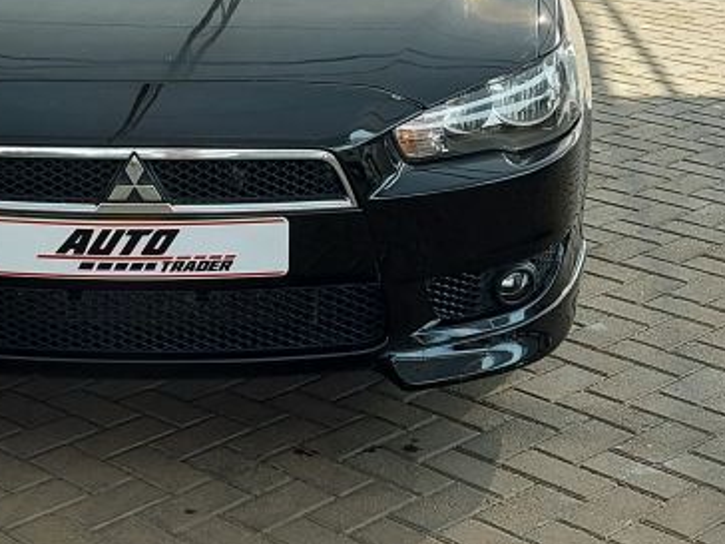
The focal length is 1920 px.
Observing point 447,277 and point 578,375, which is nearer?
point 447,277

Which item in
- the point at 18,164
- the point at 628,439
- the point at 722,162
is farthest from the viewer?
the point at 722,162

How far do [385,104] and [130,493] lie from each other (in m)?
0.93

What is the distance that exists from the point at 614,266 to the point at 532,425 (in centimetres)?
118

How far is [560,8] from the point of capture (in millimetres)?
4147

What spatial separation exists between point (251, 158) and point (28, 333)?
0.55 m

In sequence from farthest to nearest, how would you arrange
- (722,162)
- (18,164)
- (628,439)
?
1. (722,162)
2. (628,439)
3. (18,164)

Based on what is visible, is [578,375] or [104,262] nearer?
[104,262]

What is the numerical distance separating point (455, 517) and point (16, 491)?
34.2 inches

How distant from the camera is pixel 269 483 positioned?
391 cm

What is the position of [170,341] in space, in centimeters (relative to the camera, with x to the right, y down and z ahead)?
(-36, 13, 365)

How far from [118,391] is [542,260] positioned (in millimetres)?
1045

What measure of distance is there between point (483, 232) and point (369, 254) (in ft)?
0.83

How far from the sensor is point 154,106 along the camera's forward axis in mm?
3548

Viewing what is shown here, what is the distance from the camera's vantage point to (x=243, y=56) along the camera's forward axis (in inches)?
145

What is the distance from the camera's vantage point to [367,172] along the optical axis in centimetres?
359

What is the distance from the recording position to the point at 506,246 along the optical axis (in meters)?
3.80

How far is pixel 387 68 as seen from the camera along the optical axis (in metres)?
3.70

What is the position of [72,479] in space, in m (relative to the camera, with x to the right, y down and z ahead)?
(-0.59, 0.42, 3.89)

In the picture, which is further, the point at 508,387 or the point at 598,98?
the point at 598,98

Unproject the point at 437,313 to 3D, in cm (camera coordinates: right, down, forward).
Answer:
(14, 8, 377)

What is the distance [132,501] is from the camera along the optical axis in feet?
12.5

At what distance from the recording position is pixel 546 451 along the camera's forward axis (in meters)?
4.12
